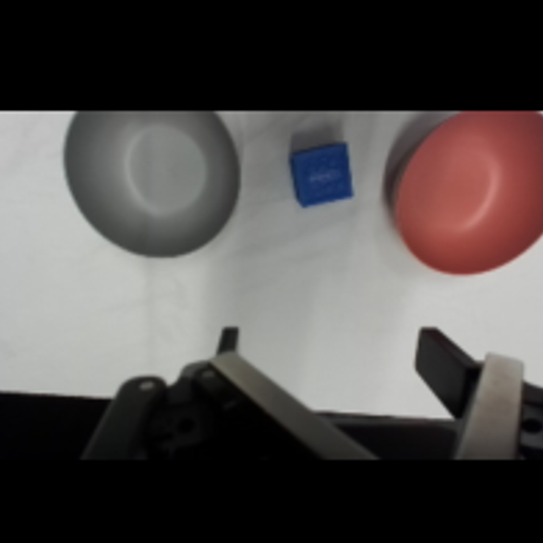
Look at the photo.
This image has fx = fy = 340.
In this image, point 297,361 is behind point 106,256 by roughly 0.07 m.
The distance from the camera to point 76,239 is 0.42 m.
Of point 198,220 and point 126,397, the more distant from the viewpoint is point 198,220.
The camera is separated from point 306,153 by 0.35 m.
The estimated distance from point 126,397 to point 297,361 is 0.42 m.
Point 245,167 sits 0.40 m from the camera.
